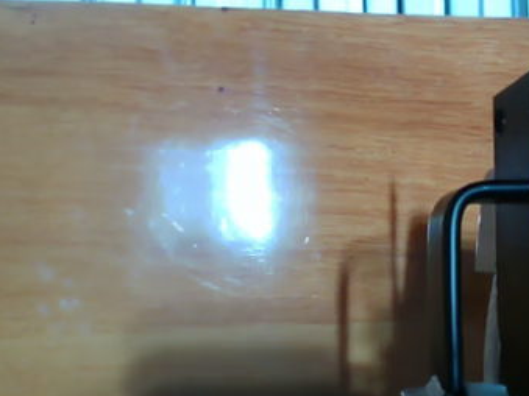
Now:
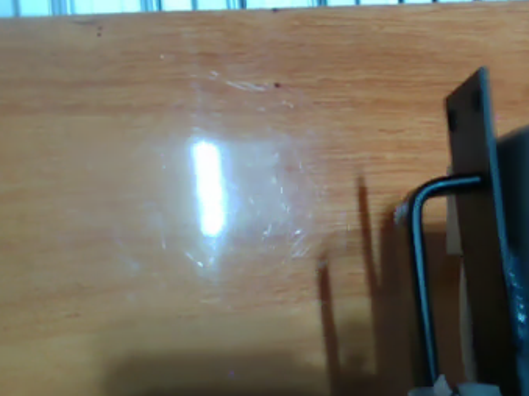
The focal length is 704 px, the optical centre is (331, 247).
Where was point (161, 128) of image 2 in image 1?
[91, 125]
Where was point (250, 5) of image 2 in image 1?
[198, 2]
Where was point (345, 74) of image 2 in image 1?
[297, 82]
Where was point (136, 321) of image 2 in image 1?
[44, 331]
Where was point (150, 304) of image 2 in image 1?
[62, 313]
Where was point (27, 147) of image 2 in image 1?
out of view
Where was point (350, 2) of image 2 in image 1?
[308, 7]
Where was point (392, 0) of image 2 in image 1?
[354, 9]
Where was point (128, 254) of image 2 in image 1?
[42, 258]
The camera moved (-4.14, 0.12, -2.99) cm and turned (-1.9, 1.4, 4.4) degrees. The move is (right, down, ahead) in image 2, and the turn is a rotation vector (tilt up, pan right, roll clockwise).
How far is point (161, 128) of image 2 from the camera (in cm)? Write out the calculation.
Same point in image 1: (91, 125)
Lens distortion: small
With the camera's turn undone = (91, 125) rotated by (1.9, -1.4, -4.4) degrees = (60, 119)
Shift in x = 60 - 161 = -101 px
Pixels from centre = 60 - 331 = -271 px
Depth = (focal length · move right - pixels from centre · move ahead) / shift = (704 · (-4.14) - (-271) · (-2.99)) / (-101) = (-2914.56 - 810.29) / (-101) = -3724.85 / (-101) = 36.9 cm
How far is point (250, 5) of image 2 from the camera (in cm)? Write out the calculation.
Same point in image 1: (198, 2)
Lens distortion: small
With the camera's turn undone = (198, 2) rotated by (1.9, -1.4, -4.4) degrees = (159, -14)
Shift in x = 159 - 250 = -91 px
Pixels from centre = 159 - 331 = -172 px
Depth = (focal length · move right - pixels from centre · move ahead) / shift = (704 · (-4.14) - (-172) · (-2.99)) / (-91) = (-2914.56 - 514.28) / (-91) = -3428.84 / (-91) = 37.7 cm
